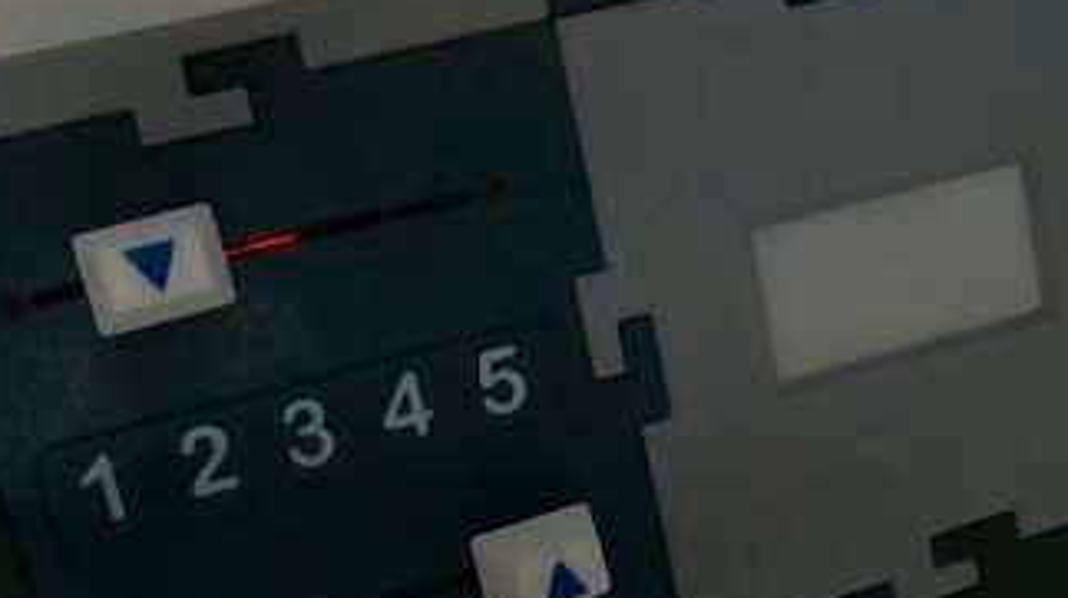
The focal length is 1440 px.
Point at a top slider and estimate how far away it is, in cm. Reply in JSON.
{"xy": [150, 269], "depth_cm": 18.6}
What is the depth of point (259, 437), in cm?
20.8
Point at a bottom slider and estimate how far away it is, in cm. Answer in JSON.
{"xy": [540, 576], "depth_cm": 20.8}
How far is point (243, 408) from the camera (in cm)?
20.7
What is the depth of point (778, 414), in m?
0.229
